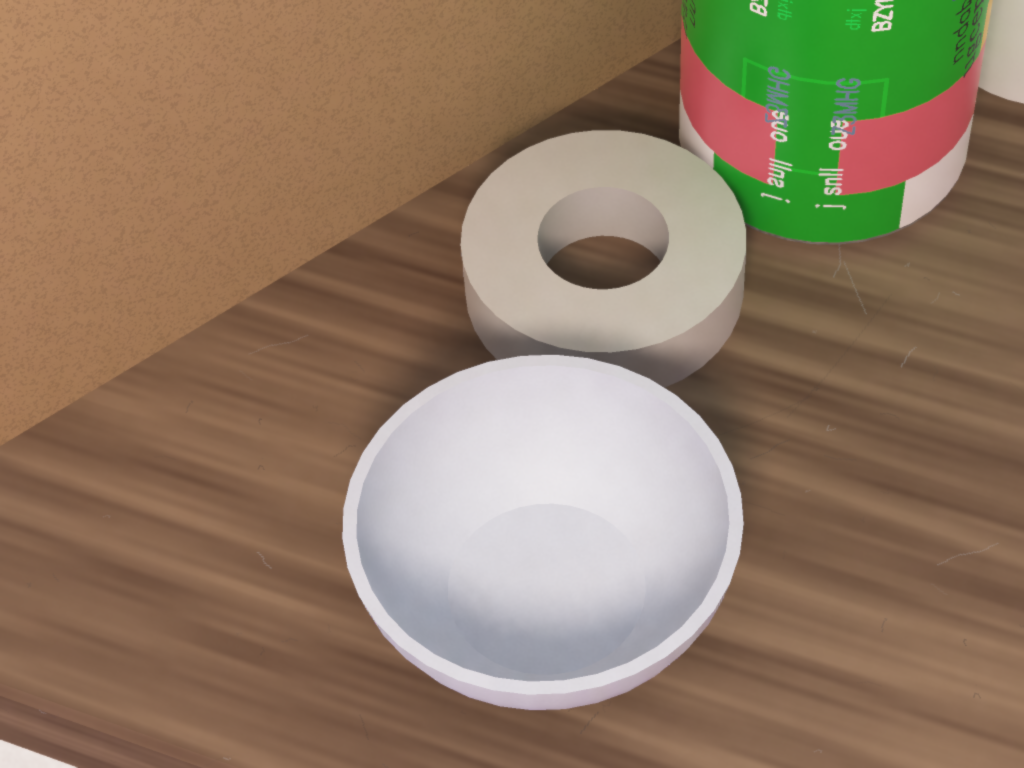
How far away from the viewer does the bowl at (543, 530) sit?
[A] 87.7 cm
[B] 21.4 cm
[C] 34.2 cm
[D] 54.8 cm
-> [D] 54.8 cm
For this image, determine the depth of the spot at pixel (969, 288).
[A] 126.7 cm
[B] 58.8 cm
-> [B] 58.8 cm
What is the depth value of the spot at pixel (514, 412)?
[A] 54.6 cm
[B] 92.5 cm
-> [A] 54.6 cm
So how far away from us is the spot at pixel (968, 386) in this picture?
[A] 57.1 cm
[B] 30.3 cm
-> [A] 57.1 cm
